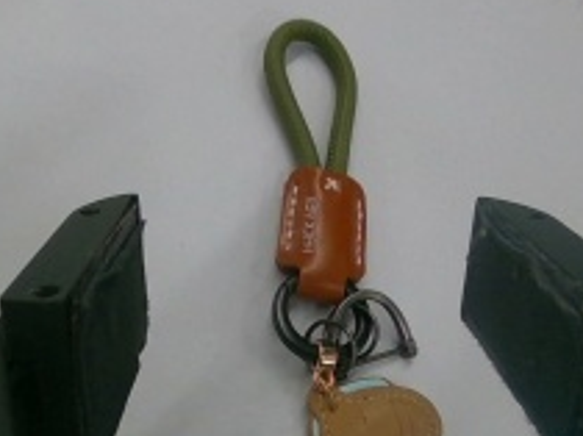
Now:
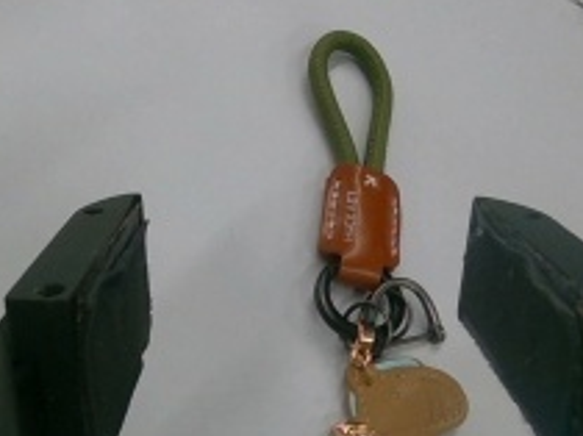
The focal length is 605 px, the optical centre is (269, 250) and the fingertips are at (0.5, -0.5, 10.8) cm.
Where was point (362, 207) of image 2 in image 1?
[322, 214]
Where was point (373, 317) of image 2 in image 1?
[336, 336]
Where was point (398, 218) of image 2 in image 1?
[363, 223]
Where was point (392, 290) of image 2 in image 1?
[358, 303]
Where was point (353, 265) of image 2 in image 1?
[314, 278]
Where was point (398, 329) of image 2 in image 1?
[364, 347]
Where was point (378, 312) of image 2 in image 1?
[342, 330]
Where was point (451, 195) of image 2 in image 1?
[423, 194]
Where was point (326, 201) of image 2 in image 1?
[284, 208]
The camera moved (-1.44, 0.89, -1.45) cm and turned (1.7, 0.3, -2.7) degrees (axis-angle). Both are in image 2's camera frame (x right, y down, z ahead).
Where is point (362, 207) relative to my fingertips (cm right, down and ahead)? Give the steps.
Match in image 1: (322, 214)
Lens distortion: small
Without the rotation = (322, 214) rotated by (-1.7, -0.3, 2.7) degrees = (320, 234)
Disparity in x = 320 - 362 = -42 px
Pixels from centre = 320 - 269 = 51 px
Depth = (focal length · move right - pixels from centre · move ahead) / disparity = (605 · (-1.44) - 51 · (-1.45)) / (-42) = (-871.2 - (-73.95)) / (-42) = -797.25 / (-42) = 19.0 cm
Right of the camera = (x - centre x) · depth / focal length = (362 - 269) · 19.0 / 605 = 2.9 cm
Down from the camera = (y - centre y) · depth / focal length = (207 - 250) · 19.0 / 605 = -1.4 cm
From the fingertips = (right, down, depth) - fingertips = (2.9, -1.4, 19.0) - (0.5, -0.5, 10.8) = (2.4, -0.9, 8.2) cm
If I closed now, would that point be between the fingertips? no
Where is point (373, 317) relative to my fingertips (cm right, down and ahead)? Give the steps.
Match in image 1: (336, 336)
Lens distortion: small
Without the rotation = (336, 336) rotated by (-1.7, -0.3, 2.7) degrees = (329, 357)
Disparity in x = 329 - 373 = -44 px
Pixels from centre = 329 - 269 = 60 px
Depth = (focal length · move right - pixels from centre · move ahead) / disparity = (605 · (-1.44) - 60 · (-1.45)) / (-44) = (-871.2 - (-87)) / (-44) = -784.2 / (-44) = 17.8 cm
Right of the camera = (x - centre x) · depth / focal length = (373 - 269) · 17.8 / 605 = 3.1 cm
Down from the camera = (y - centre y) · depth / focal length = (317 - 250) · 17.8 / 605 = 2.0 cm
From the fingertips = (right, down, depth) - fingertips = (3.1, 2.0, 17.8) - (0.5, -0.5, 10.8) = (2.6, 2.5, 7.0) cm
If I closed now, would that point be between the fingertips? no
